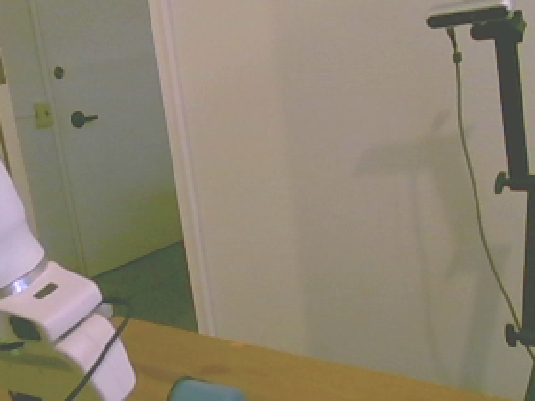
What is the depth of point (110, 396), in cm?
62.1
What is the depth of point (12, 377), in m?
0.700
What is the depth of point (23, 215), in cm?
63.2
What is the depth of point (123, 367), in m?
0.633
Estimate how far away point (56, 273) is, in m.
0.648
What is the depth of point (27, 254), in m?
0.631
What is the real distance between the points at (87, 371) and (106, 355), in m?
0.021
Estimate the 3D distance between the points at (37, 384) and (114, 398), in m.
0.095
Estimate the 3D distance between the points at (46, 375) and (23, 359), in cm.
2.9
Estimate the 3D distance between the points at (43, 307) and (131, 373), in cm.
9.4
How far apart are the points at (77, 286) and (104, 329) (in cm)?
4.2
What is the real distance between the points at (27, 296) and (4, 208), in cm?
7.5
